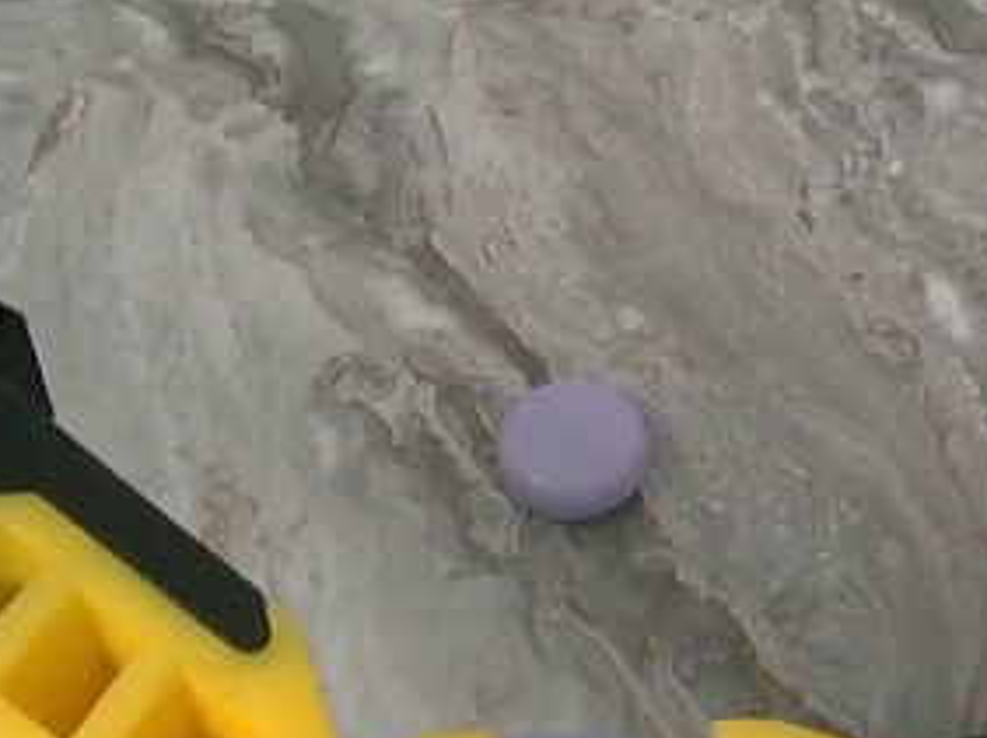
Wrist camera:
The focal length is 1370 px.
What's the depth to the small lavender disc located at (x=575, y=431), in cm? 44
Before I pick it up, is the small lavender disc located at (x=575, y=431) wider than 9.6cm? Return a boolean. false
